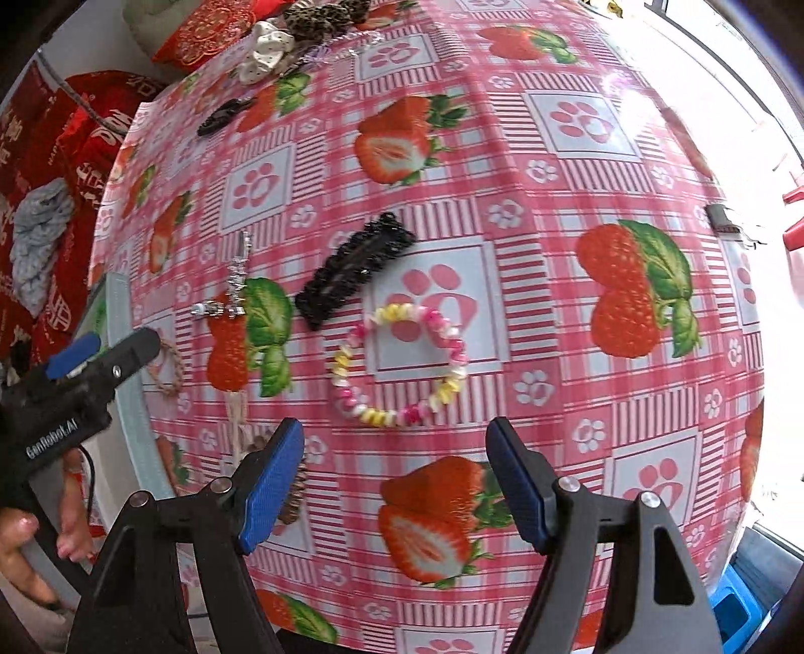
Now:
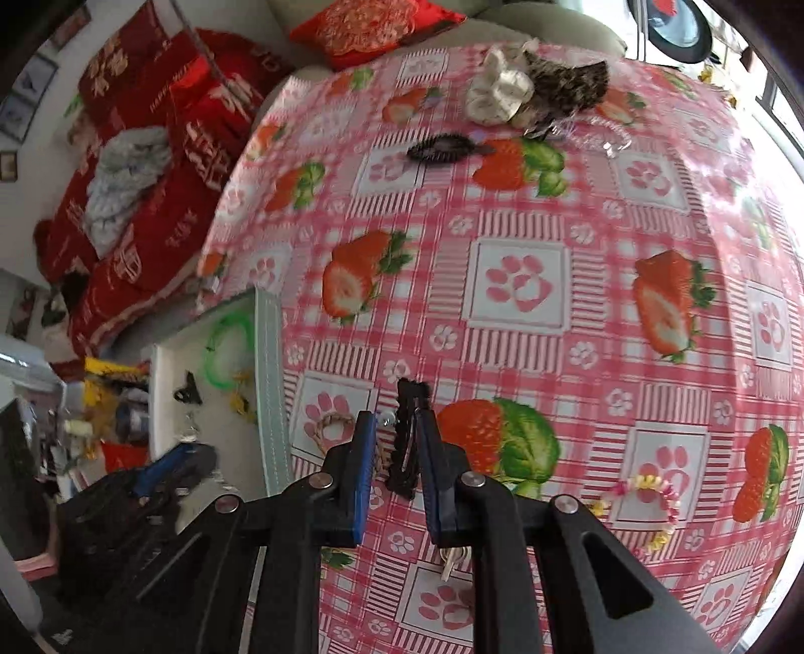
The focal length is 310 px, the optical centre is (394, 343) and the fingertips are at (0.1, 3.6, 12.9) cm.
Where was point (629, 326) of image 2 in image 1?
[349, 174]
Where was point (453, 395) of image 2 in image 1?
[213, 292]
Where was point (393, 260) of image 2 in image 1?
[182, 213]
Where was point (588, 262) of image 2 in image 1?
[312, 144]
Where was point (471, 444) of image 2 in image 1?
[227, 328]
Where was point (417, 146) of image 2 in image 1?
[204, 123]
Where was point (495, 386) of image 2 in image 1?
[238, 272]
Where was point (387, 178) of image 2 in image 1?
[187, 156]
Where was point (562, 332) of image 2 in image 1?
[284, 207]
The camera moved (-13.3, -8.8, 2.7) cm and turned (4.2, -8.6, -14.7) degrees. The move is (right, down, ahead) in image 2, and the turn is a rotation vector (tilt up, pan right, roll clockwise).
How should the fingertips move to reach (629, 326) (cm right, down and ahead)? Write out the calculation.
Match in image 1: (349, 174)
Lens distortion: too large to triangulate
Depth ≈ 16.5 cm
Right of the camera ≈ 15.9 cm
Down from the camera ≈ -1.2 cm
Offset = (right, down, depth) - fingertips = (15.9, -1.2, 16.5) - (0.1, 3.6, 12.9) = (15.8, -4.8, 3.6) cm
Between the fingers? no
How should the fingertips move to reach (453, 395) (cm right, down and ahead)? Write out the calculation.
Match in image 1: (213, 292)
Lens distortion: too large to triangulate
Depth ≈ 20.2 cm
Right of the camera ≈ 4.0 cm
Down from the camera ≈ 3.4 cm
Offset = (right, down, depth) - fingertips = (4.0, 3.4, 20.2) - (0.1, 3.6, 12.9) = (3.9, -0.2, 7.3) cm
Between the fingers? no
